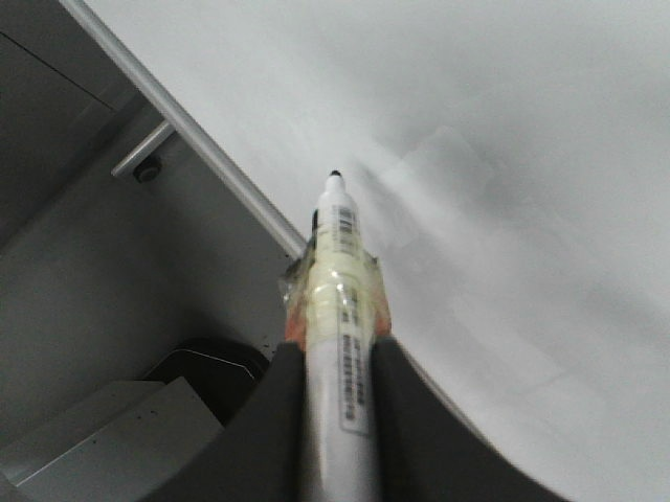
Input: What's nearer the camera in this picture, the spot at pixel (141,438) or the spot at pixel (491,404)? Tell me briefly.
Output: The spot at pixel (491,404), it seems.
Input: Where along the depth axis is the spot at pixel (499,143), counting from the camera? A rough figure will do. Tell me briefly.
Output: Approximately 15 centimetres.
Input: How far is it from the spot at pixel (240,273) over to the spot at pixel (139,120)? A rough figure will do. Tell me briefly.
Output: approx 44 centimetres
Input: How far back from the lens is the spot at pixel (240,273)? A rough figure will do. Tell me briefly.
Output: About 115 centimetres from the camera.
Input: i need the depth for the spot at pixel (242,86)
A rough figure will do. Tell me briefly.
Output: The spot at pixel (242,86) sits about 24 centimetres away.
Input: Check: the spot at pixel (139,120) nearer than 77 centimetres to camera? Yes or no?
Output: no
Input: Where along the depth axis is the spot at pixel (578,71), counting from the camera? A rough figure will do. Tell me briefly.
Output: Maybe 13 centimetres.
